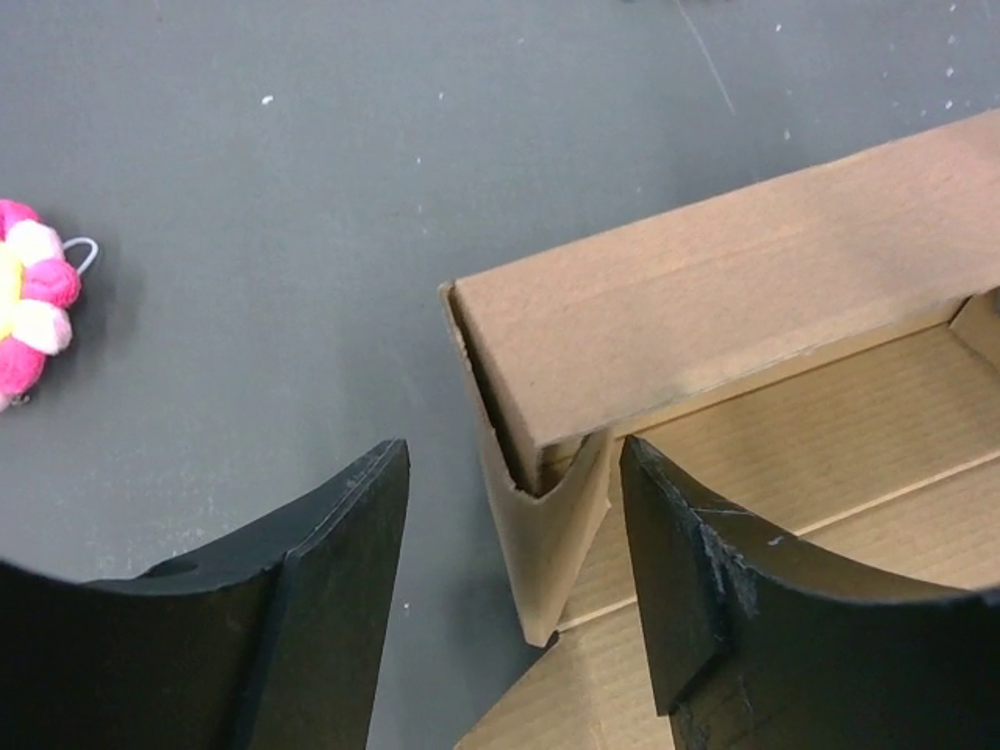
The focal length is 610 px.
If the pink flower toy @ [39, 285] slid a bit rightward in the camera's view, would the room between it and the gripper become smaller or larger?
smaller

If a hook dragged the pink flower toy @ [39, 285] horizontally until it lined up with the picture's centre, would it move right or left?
right

